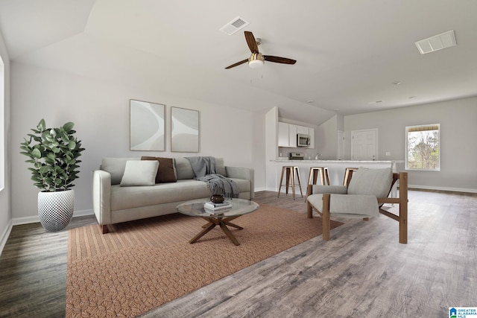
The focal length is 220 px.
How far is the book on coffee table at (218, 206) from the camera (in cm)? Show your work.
Edge pixels: (203, 206), (231, 206)
True size ≈ 29.8 cm
Size in the image = 231 − 203 = 28 px
Depth = focal length × true size ÷ size in the image = 220 × 29.8 ÷ 28 = 234.1 cm
